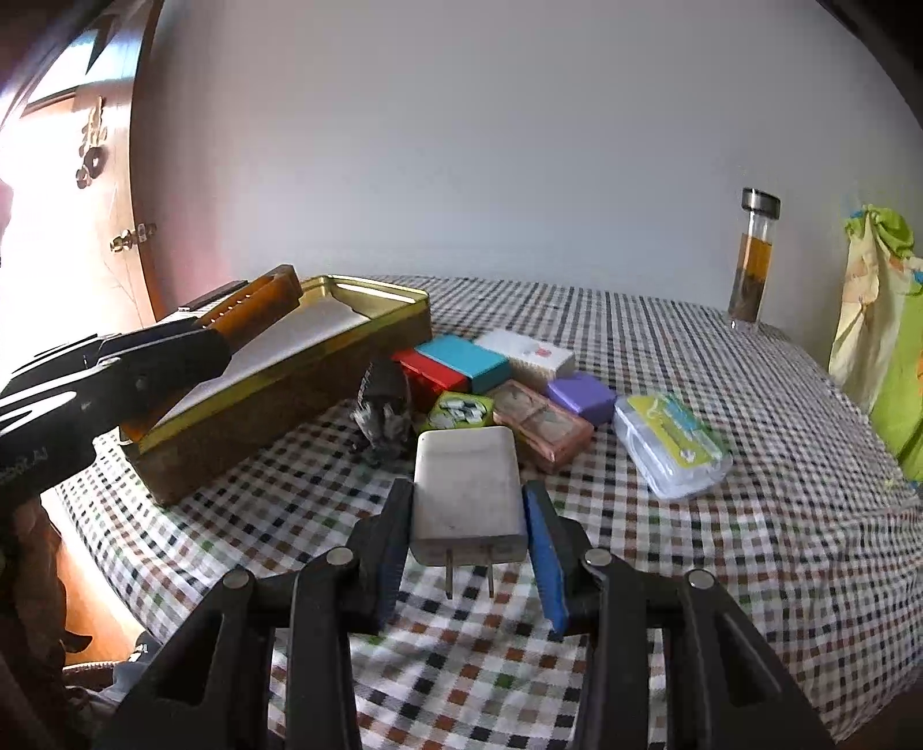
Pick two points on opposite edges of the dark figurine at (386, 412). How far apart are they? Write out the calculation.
Actual span ≈ 3.1 cm
Endpoints: (352, 412), (411, 413)
Span in the image = sqrt((411 - 352)^2 + (413 - 412)^2) = 59 px
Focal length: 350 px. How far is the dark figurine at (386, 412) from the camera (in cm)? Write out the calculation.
Depth = focal length * actual span / span in the image = 350 * 3.1 / 59 = 18.4 cm
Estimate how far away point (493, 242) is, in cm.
50.4
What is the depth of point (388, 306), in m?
0.336
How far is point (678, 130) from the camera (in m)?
0.324
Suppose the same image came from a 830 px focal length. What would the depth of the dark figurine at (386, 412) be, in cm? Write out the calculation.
Depth = focal length * actual span / span in the image = 830 * 3.1 / 59 = 43.6 cm
